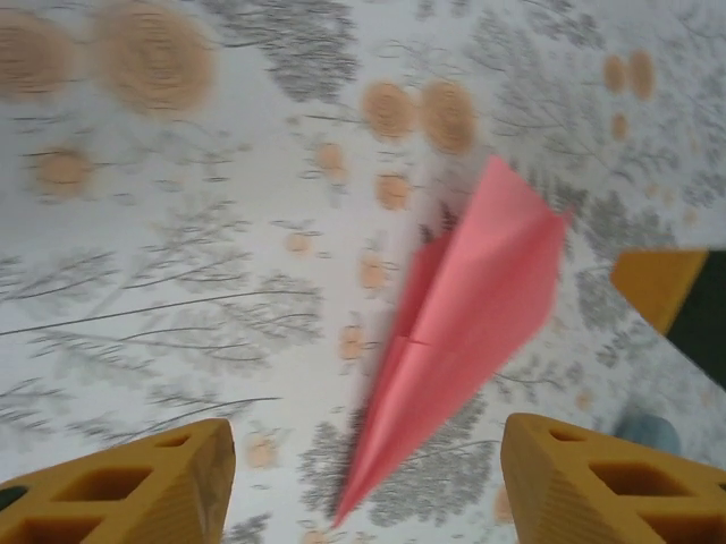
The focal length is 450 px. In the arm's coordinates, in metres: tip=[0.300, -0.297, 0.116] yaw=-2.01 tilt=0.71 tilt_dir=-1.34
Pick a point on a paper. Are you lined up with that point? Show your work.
Paper: pixel (478, 297)
Going straight down, the gripper lands at: (222, 355)
Error right in the picture: about 0.132 m
Error up in the picture: about 0.017 m
Picture right, in the arm's axes = (cos(yaw), sin(yaw)) = (cos(-2.01), sin(-2.01)) = (-0.425, -0.905)
Picture up, in the arm's axes = (-sin(yaw), cos(yaw)) = (0.905, -0.425)
Move = error right * picture right + error up * picture up = 0.132 * (-0.425, -0.905) + 0.017 * (0.905, -0.425) = (-0.041, -0.127) m
New position = tip + move = (0.300, -0.297) + (-0.041, -0.127) = (0.259, -0.424) m
Length of the move = sqrt((-0.041)^2 + (-0.127)^2) = 0.133 m
Lined up (within 0.02 m)? 0.133 >= 0.02, so no
